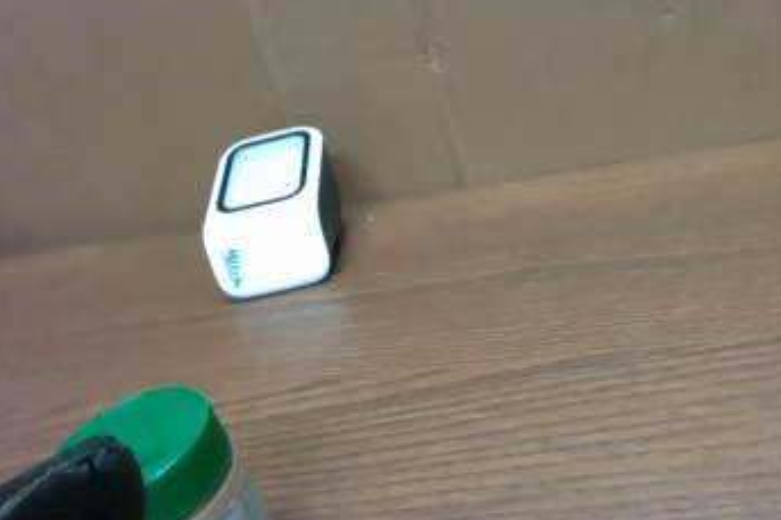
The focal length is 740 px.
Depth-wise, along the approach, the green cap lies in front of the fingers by sixteen centimetres.
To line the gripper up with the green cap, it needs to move thirteen centimetres to the left.
